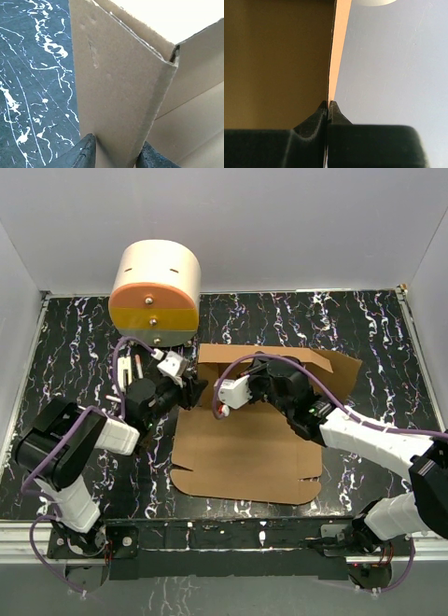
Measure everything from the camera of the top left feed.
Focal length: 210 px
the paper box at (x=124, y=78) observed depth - 4 in
